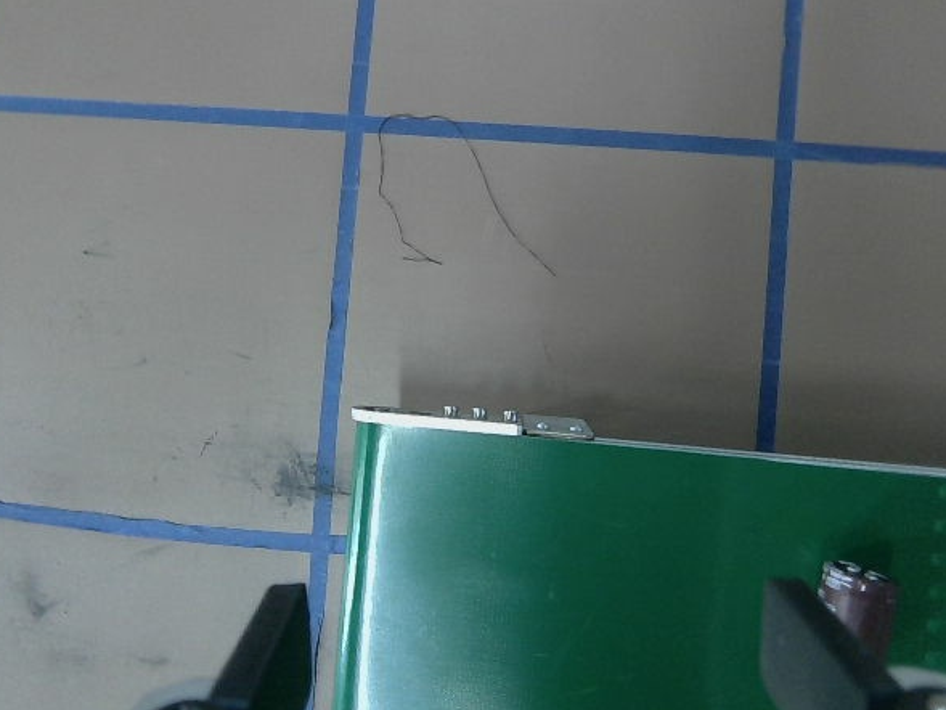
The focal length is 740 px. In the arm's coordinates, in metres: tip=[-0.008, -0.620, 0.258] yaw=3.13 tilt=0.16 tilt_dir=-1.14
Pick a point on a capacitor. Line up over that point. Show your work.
Capacitor: at (861, 595)
Where the gripper would land: (527, 470)
Error right in the image ≈ 0.146 m
Error up in the image ≈ -0.053 m
Image right, in the arm's axes = (cos(yaw), sin(yaw)) = (cos(3.13), sin(3.13)) = (-1.000, 0.012)
Image up, in the arm's axes = (-sin(yaw), cos(yaw)) = (-0.012, -1.000)
Move = error right × image right + error up × image up = 0.146 × (-1.000, 0.012) + (-0.053) × (-0.012, -1.000) = (-0.145, 0.055) m
Goal = tip + move = (-0.008, -0.620) + (-0.145, 0.055) = (-0.153, -0.565) m
Distance to move = √((-0.145)² + 0.055²) = 0.155 m
Lined up already (within 0.02 m)? 0.155 ≥ 0.02, so no
